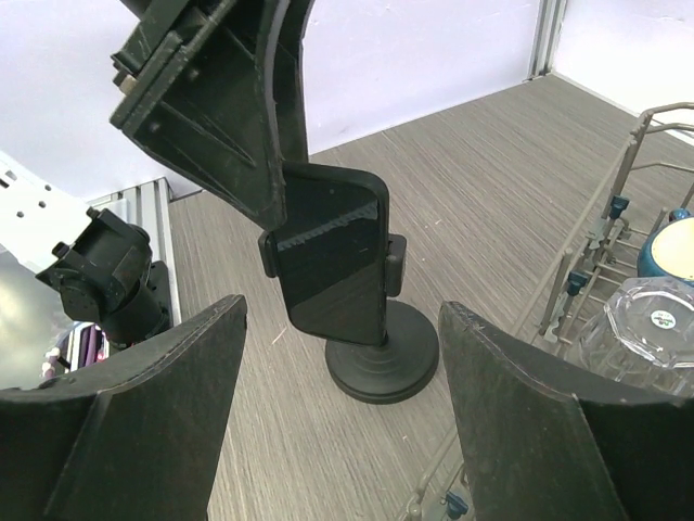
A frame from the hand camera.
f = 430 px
Verify: the spot at pixel (193,351) has smaller depth from the camera than the spot at pixel (336,496). Return a boolean.
=> true
distance from camera to the spot at pixel (277,218)? (Unit: cm) No need to be exact.
=> 21
Quick one: the spot at pixel (27,258) nearer the lens than the spot at pixel (667,418)? Return a boolean.
=> false
Is the spot at pixel (398,439) less than 50 cm from the camera? Return a boolean.
=> true
distance the spot at pixel (398,439) and the spot at pixel (667,418)
(Unit: cm) No need to be exact.
=> 35
Where along the depth axis is the spot at pixel (114,97), counting from the camera? (Unit: cm) No need to be exact.
=> 61
How long would a straight line from the spot at pixel (27,258) to the spot at pixel (114,97) be? (Unit: cm) No need to be exact.
=> 35
